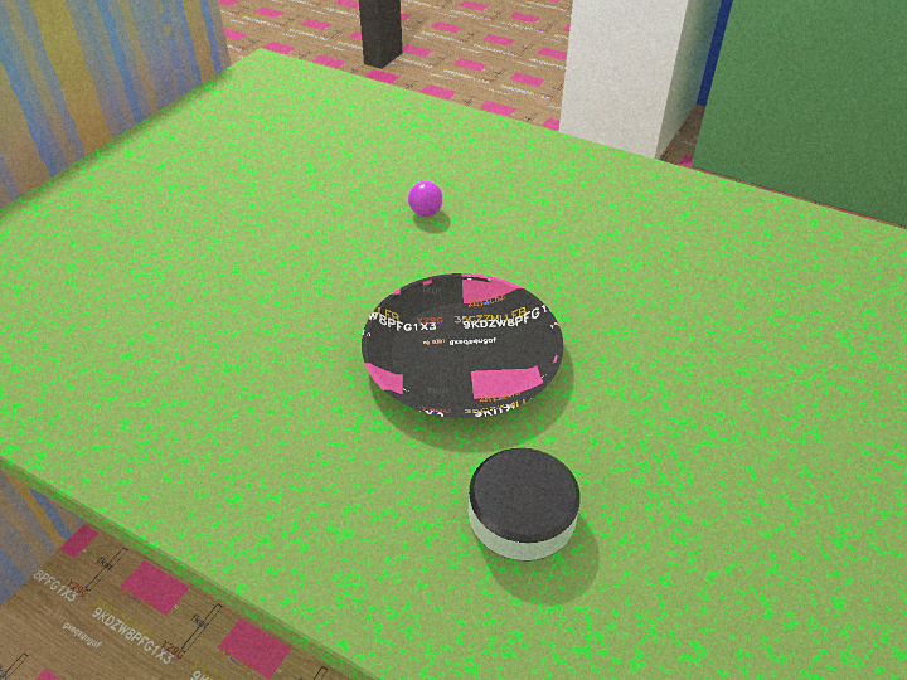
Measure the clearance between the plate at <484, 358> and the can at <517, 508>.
Roughly 4 centimetres
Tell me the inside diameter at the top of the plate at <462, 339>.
Roughly 18 centimetres
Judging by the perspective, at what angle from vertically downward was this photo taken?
Roughly 44°
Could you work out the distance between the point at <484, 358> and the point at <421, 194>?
Roughly 23 centimetres
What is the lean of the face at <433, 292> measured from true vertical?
Roughly 52°
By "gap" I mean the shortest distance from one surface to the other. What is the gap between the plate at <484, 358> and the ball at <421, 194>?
Roughly 11 centimetres
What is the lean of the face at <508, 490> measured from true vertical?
Roughly 90°
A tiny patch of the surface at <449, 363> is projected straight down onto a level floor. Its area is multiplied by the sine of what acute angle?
Roughly 90°
